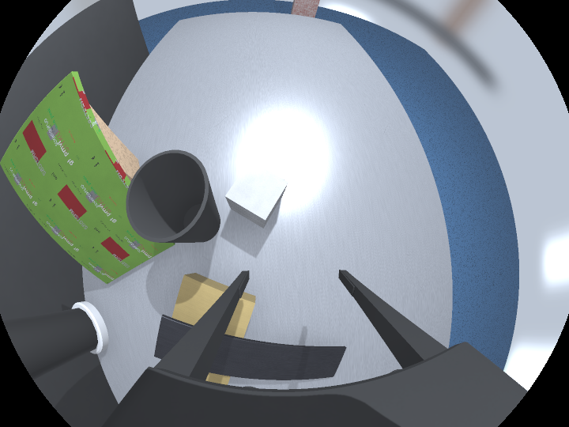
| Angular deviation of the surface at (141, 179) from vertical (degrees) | 6 degrees |
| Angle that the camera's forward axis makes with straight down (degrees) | 17 degrees |
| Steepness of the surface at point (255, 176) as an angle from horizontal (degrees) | 0 degrees |
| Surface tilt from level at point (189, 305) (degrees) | 0 degrees |
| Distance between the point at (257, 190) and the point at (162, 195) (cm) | 10.2 cm |
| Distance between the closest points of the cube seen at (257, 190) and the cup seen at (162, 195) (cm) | 1.2 cm |
